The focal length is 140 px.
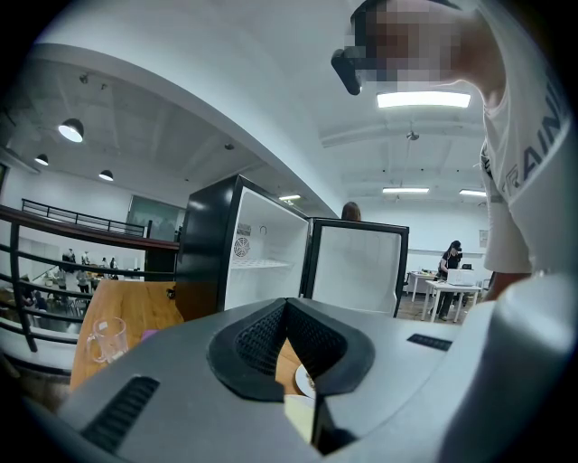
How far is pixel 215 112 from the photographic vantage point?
90.2cm

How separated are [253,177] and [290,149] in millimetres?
2640

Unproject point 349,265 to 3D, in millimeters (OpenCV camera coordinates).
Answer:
(259, 136, 523)

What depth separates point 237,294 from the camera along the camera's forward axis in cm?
55.6

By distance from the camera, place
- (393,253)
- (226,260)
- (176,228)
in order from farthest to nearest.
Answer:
(176,228)
(393,253)
(226,260)

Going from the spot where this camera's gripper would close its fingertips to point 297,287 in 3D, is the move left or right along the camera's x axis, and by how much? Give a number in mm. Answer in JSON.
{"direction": "right", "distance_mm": 41}

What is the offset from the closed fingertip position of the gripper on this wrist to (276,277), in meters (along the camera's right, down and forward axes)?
(-0.056, 0.165, 0.534)

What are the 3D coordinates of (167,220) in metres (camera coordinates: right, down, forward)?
(-4.260, -0.431, 3.984)

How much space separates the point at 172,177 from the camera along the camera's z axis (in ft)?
12.22

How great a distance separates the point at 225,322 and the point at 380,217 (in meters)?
5.27

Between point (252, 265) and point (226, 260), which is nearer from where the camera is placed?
point (226, 260)

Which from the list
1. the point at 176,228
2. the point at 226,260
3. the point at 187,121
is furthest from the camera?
the point at 176,228

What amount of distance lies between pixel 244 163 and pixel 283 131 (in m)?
2.08

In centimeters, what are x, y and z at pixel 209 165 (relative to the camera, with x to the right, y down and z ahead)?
(-223.0, -193.2, 345.7)

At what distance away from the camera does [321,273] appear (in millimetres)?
552

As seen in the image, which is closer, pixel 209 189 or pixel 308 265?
pixel 209 189

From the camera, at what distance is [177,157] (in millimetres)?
2934

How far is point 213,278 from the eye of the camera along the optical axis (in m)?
0.28

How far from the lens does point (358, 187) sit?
414.6cm

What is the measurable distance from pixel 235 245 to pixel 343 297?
0.49m

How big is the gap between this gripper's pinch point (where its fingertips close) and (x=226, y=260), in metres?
0.22

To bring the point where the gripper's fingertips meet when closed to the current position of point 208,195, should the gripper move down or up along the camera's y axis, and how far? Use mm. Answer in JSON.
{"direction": "up", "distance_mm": 159}

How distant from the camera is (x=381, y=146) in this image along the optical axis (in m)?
2.41

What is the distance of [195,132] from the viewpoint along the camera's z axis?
2.17 meters

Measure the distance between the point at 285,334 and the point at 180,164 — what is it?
493.6 cm

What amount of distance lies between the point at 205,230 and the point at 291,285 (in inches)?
17.16

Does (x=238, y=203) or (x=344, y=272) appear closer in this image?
(x=238, y=203)
